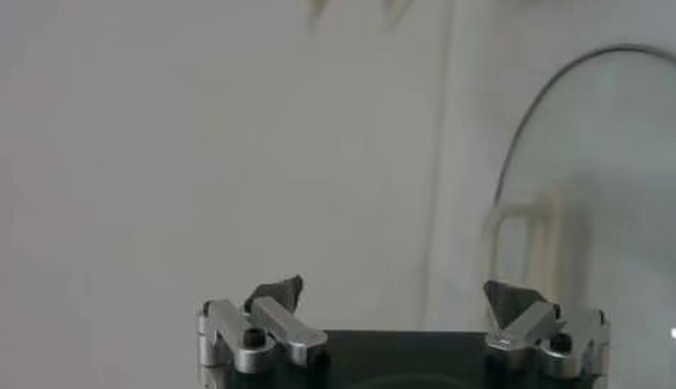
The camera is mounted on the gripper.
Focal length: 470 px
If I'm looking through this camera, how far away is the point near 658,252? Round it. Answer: ~0.24m
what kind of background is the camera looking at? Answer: it's a plain, pale grey-white surface with a faint vertical seam in it.
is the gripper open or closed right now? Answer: it's open, with the two fingers spread well apart.
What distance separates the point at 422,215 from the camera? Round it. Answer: ~0.66m
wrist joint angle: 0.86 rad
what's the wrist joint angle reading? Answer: the wrist joint angle reads 0.86 rad.
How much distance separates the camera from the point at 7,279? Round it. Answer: ~0.66m
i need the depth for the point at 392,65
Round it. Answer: ~0.63m
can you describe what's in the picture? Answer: a two-fingered gripper with silver and black parts shows at the bottom, in front of a pale, mostly blank surface. on the right there's a rounded, see-through looking shape with a dark rim and a cream-coloured handle. a couple of blurry, pointed beige bits poke in from the top edge.
